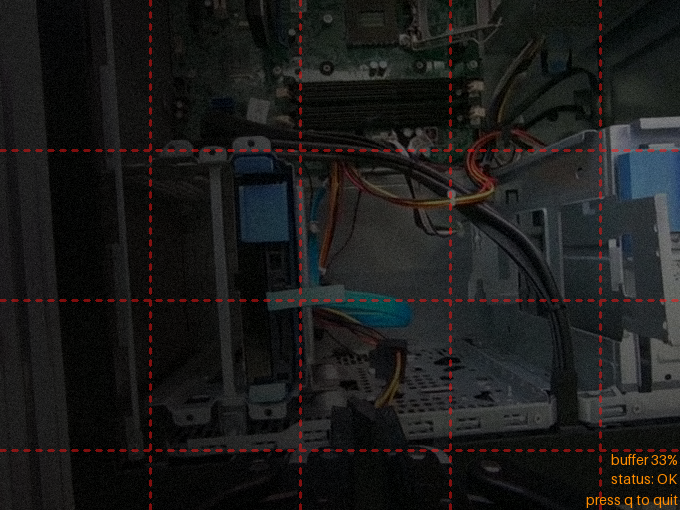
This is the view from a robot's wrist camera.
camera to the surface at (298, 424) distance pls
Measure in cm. approx. 19 cm
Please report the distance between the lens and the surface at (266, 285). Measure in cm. approx. 20 cm
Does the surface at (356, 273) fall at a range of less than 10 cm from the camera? no
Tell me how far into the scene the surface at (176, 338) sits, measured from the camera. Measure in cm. approx. 30 cm
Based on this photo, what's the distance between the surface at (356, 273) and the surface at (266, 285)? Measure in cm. approx. 17 cm
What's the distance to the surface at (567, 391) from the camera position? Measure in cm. approx. 19 cm
